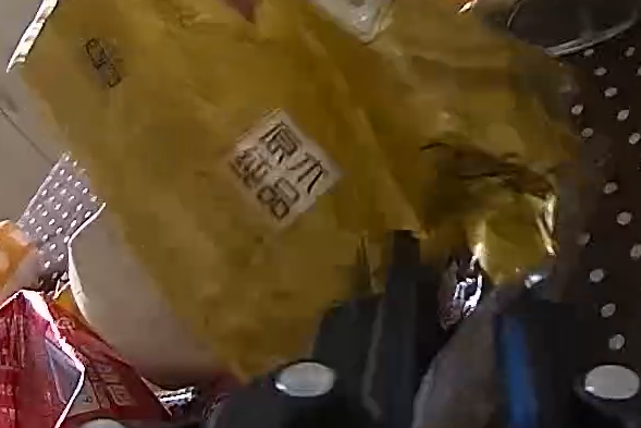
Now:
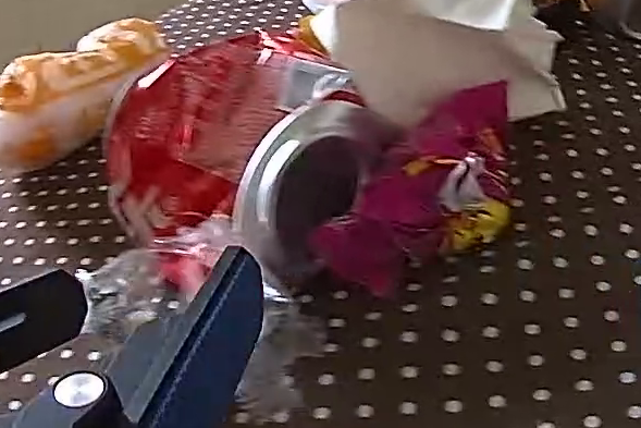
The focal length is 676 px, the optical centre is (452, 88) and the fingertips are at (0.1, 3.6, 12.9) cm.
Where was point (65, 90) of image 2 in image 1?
out of view
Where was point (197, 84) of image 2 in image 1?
out of view
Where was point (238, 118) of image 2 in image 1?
[39, 405]
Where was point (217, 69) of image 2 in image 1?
[1, 350]
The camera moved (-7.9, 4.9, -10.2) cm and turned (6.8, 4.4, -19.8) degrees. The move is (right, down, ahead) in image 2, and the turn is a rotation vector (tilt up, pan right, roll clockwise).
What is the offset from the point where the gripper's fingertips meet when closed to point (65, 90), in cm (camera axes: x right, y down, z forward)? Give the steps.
In image 1: out of view, so can't triangulate
Depth ≈ 27.5 cm
Right of the camera ≈ -17.8 cm
Down from the camera ≈ 0.1 cm
Offset = (right, down, depth) − fingertips = (-17.8, 0.1, 27.5) − (0.1, 3.6, 12.9) = (-17.9, -3.5, 14.6) cm
Between the fingers? no
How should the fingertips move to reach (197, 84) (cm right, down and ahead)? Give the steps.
In image 1: out of view, so can't triangulate
Depth ≈ 23.5 cm
Right of the camera ≈ -9.3 cm
Down from the camera ≈ -0.2 cm
Offset = (right, down, depth) − fingertips = (-9.3, -0.2, 23.5) − (0.1, 3.6, 12.9) = (-9.4, -3.8, 10.6) cm
Between the fingers? no
